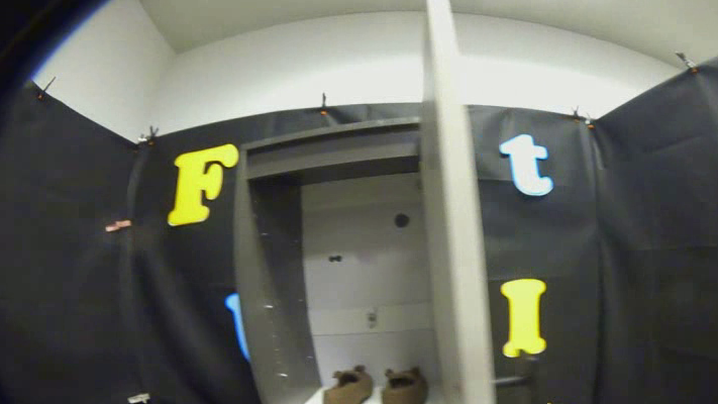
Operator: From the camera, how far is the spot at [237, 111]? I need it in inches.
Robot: 50.6 in.
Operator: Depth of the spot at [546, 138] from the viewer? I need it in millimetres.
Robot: 1052 mm.
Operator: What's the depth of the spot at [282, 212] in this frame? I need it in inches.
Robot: 30.3 in.
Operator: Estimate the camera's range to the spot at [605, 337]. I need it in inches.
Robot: 30.8 in.
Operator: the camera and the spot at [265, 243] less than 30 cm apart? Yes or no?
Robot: No.
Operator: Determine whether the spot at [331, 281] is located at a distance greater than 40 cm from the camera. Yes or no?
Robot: Yes.
